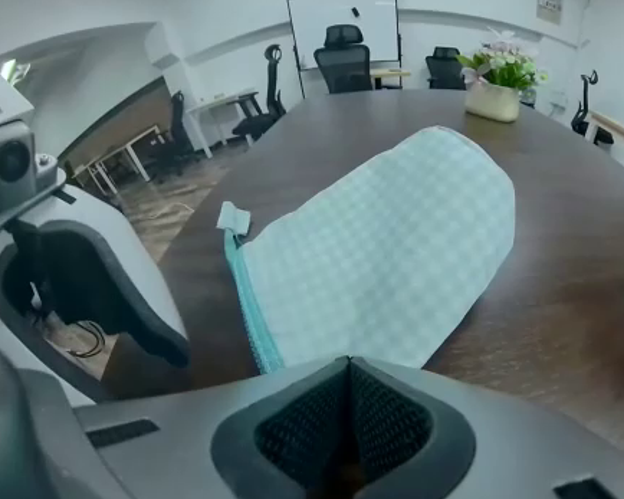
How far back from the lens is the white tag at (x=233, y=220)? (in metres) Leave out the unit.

0.210

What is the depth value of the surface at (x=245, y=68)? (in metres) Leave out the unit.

2.634

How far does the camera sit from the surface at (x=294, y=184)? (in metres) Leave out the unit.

0.265

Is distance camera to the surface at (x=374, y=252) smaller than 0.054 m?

No.

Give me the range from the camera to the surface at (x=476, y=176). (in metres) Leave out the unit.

0.105

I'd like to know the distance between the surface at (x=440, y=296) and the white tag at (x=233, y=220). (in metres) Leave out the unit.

0.189

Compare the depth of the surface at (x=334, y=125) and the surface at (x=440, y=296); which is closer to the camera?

surface at (x=440, y=296)

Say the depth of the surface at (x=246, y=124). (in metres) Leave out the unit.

2.279

